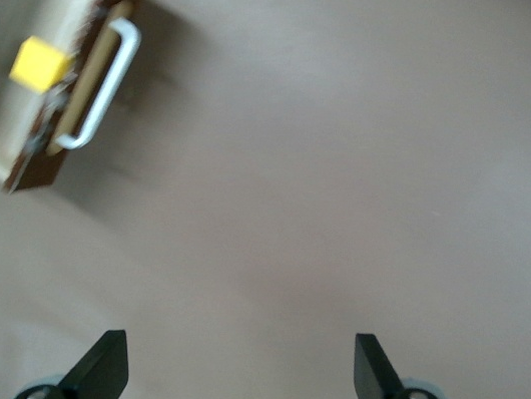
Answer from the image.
**Question:** Planning a pinch grasp on the yellow block: how wide is it (centimetres)? Round it. Spell it out.
**Answer:** six centimetres

